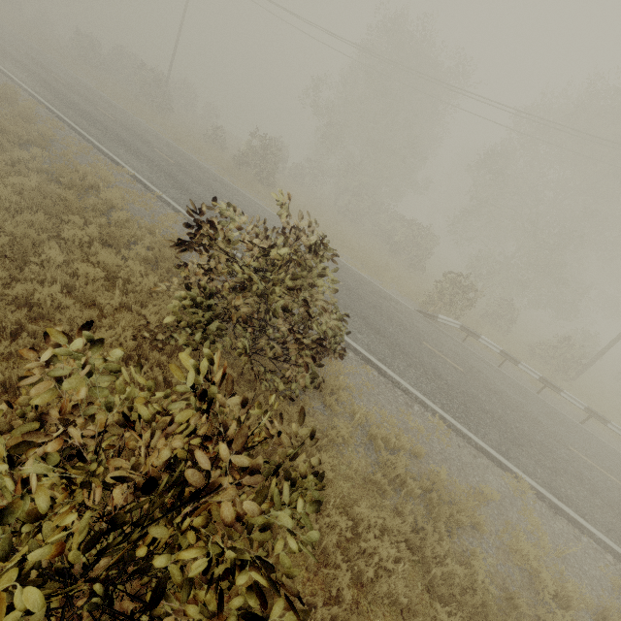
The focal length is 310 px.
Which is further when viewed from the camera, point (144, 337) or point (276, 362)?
point (276, 362)

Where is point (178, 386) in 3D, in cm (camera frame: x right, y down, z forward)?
(-66, 38, 155)

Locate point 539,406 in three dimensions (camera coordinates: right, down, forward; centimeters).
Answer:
(942, 392, 1274)

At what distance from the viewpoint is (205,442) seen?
6.19ft

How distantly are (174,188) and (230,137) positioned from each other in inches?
1231

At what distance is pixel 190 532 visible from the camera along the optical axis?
1764mm

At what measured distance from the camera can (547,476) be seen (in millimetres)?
8609

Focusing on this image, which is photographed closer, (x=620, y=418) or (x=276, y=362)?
(x=276, y=362)

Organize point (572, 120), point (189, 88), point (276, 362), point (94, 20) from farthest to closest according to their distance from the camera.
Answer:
point (94, 20), point (189, 88), point (572, 120), point (276, 362)

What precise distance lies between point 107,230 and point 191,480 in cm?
861

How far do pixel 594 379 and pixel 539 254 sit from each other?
933cm

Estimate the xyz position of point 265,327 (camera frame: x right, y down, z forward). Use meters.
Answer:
(-0.83, 0.31, 5.73)

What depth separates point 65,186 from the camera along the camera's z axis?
31.6ft

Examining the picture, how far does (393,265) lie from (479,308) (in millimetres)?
8710

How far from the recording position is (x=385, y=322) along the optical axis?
1221cm

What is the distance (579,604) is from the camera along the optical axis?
5836 mm

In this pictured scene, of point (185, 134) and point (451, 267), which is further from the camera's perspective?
point (451, 267)

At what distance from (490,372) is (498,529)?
8.07m

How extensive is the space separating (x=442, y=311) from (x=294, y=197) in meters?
15.2

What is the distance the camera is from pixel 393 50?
24.8 meters

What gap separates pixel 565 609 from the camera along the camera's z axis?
18.1 ft

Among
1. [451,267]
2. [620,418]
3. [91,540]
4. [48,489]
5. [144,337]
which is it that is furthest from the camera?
[451,267]

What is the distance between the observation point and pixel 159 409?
211 cm
